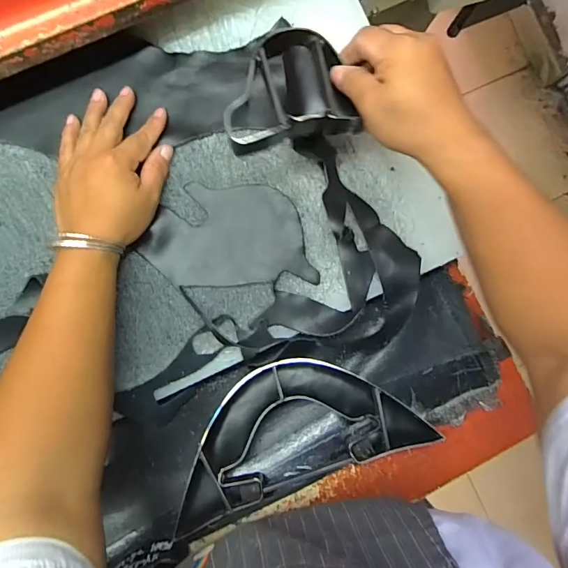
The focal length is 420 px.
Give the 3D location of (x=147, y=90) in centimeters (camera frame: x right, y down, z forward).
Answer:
(-13.6, -19.3, 41.5)

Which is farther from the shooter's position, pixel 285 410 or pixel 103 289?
pixel 285 410

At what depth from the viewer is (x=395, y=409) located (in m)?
0.43

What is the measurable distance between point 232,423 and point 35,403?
19.2 centimetres

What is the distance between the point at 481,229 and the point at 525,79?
1579mm

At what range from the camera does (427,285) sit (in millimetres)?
463

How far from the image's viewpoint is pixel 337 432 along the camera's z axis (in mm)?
436

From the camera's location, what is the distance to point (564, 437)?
0.27m

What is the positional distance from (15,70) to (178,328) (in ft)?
0.87

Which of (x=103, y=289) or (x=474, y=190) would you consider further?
(x=103, y=289)

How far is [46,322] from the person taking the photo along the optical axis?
1.073ft

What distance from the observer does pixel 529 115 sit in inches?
60.50

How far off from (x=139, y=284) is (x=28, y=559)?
9.17 inches

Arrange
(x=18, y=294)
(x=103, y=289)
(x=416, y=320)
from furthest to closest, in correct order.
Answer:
(x=416, y=320)
(x=18, y=294)
(x=103, y=289)

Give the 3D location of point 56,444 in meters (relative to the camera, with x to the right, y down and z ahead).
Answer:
(-0.160, 0.113, 0.292)

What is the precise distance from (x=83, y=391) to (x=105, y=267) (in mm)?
104

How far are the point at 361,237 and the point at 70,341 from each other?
28.2cm

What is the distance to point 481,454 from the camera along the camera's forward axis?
452 mm

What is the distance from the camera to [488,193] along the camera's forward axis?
29.9 centimetres

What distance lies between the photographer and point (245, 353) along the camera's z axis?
1.341 feet

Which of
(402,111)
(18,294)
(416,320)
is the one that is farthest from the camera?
(416,320)

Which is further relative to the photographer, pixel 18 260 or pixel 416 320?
pixel 416 320

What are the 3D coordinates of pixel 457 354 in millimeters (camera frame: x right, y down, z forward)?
(189, 76, 452)
